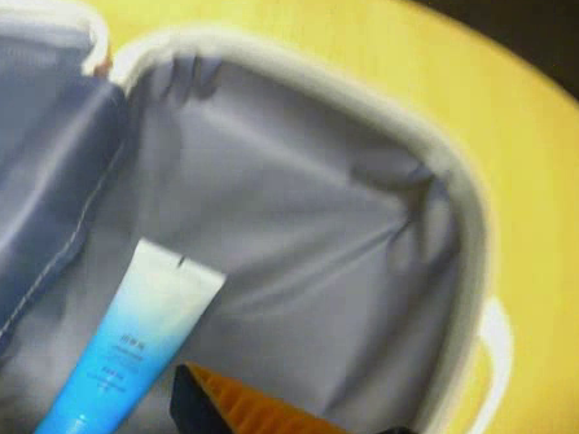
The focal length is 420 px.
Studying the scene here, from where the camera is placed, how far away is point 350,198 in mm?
251

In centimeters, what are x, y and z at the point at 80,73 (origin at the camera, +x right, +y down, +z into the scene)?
(-10.2, -8.7, 18.2)

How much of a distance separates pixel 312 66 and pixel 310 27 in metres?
0.13

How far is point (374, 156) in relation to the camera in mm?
245

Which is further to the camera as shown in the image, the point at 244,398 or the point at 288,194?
the point at 288,194

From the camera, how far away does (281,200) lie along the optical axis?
0.784ft

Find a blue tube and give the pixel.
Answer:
(131,346)

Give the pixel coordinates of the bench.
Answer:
(491, 123)

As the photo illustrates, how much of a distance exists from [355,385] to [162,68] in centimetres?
21.5

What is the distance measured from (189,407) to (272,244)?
0.385 ft

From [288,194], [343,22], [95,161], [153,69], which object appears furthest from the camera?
[343,22]

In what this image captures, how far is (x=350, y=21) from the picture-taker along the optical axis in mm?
343

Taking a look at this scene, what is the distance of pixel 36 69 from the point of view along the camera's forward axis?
0.592 feet

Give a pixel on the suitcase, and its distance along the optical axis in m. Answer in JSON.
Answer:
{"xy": [284, 162], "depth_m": 0.249}

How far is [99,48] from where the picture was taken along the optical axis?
0.18 m

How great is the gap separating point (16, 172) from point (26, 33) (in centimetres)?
12.1

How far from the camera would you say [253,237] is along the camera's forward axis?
0.23m

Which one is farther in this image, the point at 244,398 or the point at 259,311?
the point at 259,311

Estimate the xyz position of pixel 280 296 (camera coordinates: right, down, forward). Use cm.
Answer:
(-0.3, 4.6, 21.6)

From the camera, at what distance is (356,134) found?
239 millimetres
